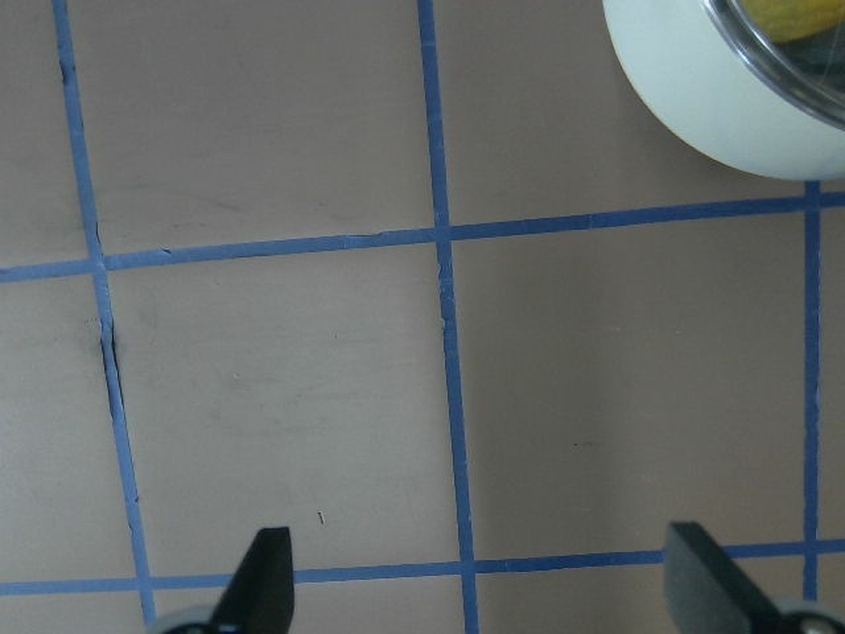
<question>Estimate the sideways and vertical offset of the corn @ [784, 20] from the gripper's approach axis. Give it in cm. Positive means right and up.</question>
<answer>[17.4, 19.6]</answer>
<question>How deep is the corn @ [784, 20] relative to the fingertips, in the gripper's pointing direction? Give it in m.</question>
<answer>0.176</answer>
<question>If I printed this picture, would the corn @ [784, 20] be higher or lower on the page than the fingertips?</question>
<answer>higher</answer>
